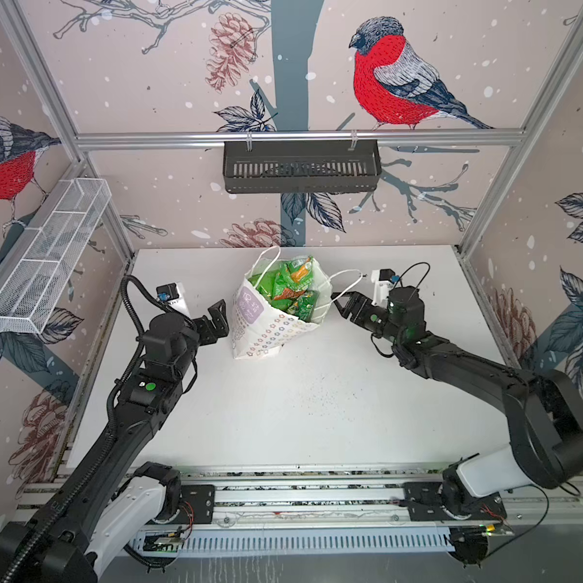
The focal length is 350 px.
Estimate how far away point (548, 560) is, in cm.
69.3
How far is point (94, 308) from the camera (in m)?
1.13
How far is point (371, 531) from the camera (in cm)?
71.9
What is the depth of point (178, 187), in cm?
107.9
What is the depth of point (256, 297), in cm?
78.5
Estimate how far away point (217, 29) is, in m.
0.79
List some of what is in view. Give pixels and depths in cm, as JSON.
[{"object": "white patterned paper bag", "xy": [276, 299], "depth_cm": 87.5}, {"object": "green orange snack packet", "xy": [297, 276], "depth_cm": 88.3}, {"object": "aluminium frame crossbar", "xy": [88, 139], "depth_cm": 93.5}, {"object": "black hanging wire basket", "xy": [273, 167], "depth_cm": 107.6}, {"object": "aluminium mounting rail", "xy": [35, 500], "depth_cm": 77.1}]
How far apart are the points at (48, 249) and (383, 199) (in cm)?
93.6
